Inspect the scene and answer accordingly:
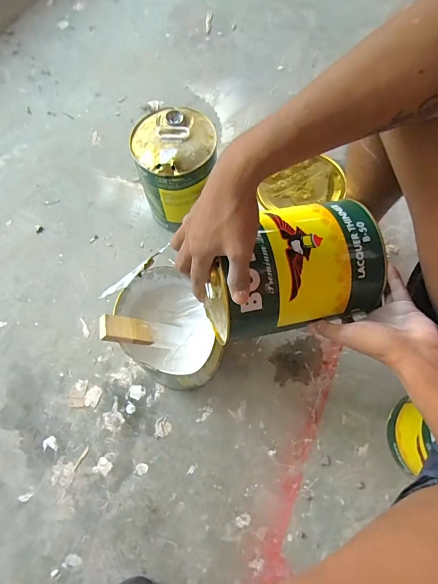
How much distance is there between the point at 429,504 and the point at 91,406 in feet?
1.900

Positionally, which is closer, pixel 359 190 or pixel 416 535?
pixel 416 535

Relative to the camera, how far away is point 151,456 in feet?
2.203

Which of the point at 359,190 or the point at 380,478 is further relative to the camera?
the point at 380,478

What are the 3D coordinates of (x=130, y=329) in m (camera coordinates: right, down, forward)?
(-0.132, 0.055, 0.538)

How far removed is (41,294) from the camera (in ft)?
2.620

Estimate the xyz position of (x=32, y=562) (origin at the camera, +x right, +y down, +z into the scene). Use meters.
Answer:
(-0.316, 0.458, 0.615)

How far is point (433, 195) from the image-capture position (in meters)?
0.357

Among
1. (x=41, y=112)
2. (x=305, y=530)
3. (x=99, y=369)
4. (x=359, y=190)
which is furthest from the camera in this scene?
(x=41, y=112)

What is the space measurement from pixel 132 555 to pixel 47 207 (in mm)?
760

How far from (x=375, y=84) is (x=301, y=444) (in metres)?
0.586

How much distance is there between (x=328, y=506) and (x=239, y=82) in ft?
3.512

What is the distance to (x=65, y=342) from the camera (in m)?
0.759

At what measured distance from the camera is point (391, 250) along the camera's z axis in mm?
812

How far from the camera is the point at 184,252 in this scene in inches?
16.36

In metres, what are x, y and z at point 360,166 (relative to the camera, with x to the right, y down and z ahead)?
(0.193, -0.172, 0.495)

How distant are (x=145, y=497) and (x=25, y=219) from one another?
0.678 meters

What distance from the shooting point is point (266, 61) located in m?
1.049

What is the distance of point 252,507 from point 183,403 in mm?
216

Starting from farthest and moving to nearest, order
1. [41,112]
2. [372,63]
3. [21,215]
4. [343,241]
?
[41,112], [21,215], [343,241], [372,63]

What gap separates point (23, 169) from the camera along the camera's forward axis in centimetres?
94.1

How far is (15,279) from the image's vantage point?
0.814 m
